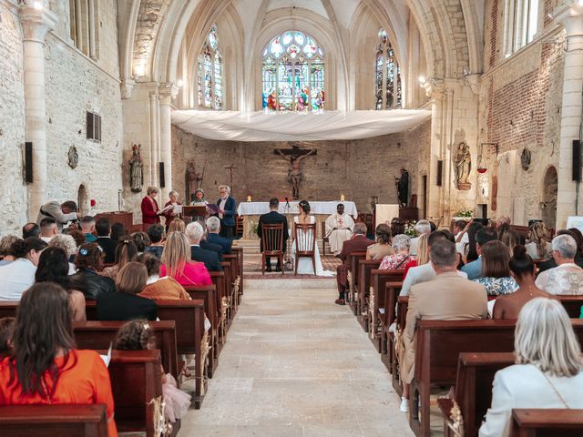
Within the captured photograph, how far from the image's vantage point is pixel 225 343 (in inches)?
229

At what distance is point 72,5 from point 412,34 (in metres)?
11.6

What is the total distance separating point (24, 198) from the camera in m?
8.42

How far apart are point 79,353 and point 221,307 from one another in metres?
3.59

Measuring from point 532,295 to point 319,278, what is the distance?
632cm

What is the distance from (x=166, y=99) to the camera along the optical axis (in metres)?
14.8

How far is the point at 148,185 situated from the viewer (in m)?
14.4

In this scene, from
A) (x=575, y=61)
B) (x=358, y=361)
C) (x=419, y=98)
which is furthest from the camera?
(x=419, y=98)

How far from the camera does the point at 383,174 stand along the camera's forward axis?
69.1 feet

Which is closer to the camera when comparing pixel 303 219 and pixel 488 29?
pixel 303 219

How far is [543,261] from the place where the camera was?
214 inches

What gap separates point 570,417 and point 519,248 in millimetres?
2047

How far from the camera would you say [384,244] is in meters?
6.62

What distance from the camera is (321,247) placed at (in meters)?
15.0

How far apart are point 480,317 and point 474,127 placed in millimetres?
12093

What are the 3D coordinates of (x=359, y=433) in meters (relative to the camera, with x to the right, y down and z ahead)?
(0.48, 1.52, 3.56)

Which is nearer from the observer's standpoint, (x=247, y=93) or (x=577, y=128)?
(x=577, y=128)

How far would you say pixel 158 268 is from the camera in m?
4.07

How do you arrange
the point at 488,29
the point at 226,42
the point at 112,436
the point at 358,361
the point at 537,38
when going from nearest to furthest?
the point at 112,436 → the point at 358,361 → the point at 537,38 → the point at 488,29 → the point at 226,42

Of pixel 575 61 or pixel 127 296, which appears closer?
pixel 127 296

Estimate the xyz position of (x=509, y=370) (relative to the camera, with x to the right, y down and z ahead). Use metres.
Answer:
(0.87, 0.61, 2.01)

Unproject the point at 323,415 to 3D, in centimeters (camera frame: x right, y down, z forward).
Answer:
(25, 150, 386)

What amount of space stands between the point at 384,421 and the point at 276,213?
247 inches
